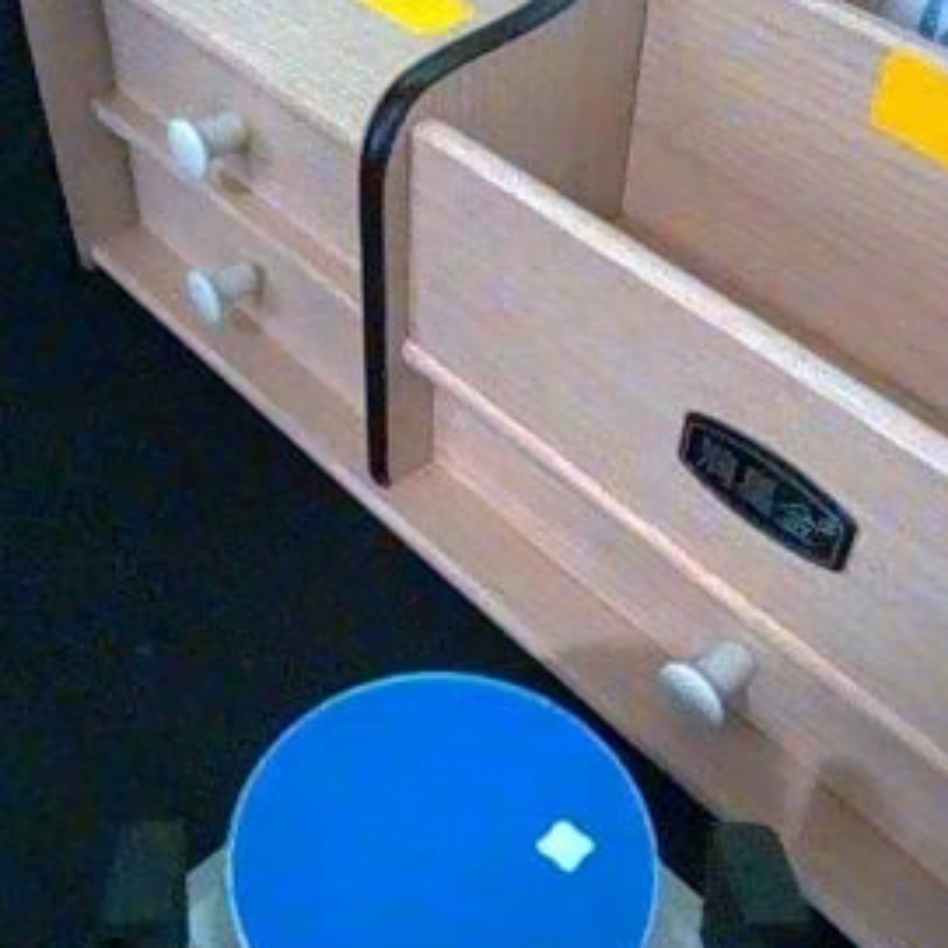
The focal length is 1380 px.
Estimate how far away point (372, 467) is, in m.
0.28
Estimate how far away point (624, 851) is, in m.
0.17
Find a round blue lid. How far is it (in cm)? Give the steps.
Position in the image: (442, 844)
Opposite edges: (229, 874), (655, 874)
Size in pixels = 655 - 229 = 426 px
Real size: about 5.2 cm
Distance = focal length * real size / size in pixels = 1380 * 5.2 / 426 = 16.8 cm
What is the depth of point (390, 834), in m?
0.17
